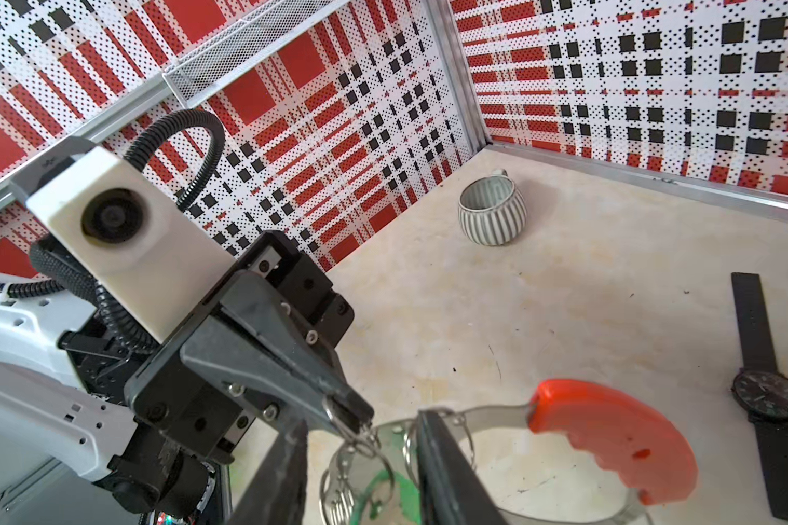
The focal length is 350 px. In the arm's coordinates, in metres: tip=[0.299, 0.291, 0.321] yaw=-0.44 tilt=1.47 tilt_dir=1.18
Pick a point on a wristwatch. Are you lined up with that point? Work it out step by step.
Wristwatch: at (768, 395)
Where the gripper would land if it went straight down: below the picture
Offset right in the picture ≈ 0.240 m
Offset up in the picture ≈ 0.132 m
Picture right, in the arm's axes = (cos(yaw), sin(yaw)) = (cos(-0.44), sin(-0.44)) = (0.905, -0.426)
Picture up, in the arm's axes = (-sin(yaw), cos(yaw)) = (0.426, 0.905)
Move = offset right × picture right + offset up × picture up = 0.240 × (0.905, -0.426) + 0.132 × (0.426, 0.905) = (0.273, 0.017) m
Goal = tip + move = (0.299, 0.291) + (0.273, 0.017) = (0.572, 0.308) m
Length of the move = √(0.273² + 0.017²) = 0.274 m
Lined up (within 0.02 m)? 0.274 ≥ 0.02, so no
